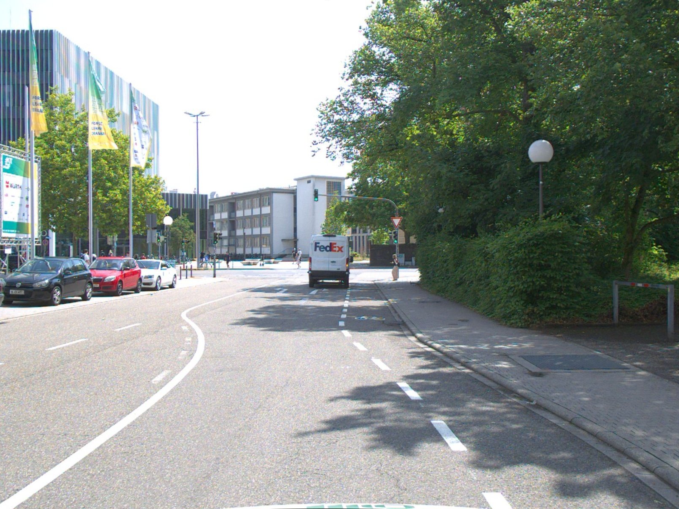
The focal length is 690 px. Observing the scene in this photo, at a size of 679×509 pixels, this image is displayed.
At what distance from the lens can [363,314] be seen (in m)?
18.5

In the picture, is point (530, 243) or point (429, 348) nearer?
point (429, 348)

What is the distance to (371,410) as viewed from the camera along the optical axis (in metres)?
6.90

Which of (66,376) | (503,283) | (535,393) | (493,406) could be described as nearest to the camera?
(493,406)

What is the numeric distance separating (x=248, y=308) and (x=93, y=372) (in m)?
11.4

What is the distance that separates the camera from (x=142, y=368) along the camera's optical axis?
9.18m

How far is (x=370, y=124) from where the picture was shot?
107ft

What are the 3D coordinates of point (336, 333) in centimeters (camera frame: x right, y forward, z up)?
(-7, 1389, -152)

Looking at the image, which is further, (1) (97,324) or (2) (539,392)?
(1) (97,324)

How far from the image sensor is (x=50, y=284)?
21.4 metres

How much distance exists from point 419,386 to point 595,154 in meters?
11.4

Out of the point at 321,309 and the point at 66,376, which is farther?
the point at 321,309

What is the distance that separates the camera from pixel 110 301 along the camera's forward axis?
81.2ft

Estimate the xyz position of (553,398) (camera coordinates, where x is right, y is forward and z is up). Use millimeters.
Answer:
(2269, 7330, -1456)

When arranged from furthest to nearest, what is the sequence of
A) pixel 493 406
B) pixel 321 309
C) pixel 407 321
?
1. pixel 321 309
2. pixel 407 321
3. pixel 493 406

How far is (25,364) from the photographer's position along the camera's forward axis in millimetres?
9359

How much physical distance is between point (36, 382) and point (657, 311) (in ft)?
38.9

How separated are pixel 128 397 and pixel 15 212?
22.0m

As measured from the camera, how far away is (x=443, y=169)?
2036cm

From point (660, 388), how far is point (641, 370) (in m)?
1.27

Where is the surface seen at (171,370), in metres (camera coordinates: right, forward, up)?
(-2.24, 9.09, -1.47)

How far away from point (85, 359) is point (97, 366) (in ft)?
2.43

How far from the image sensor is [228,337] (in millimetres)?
12939
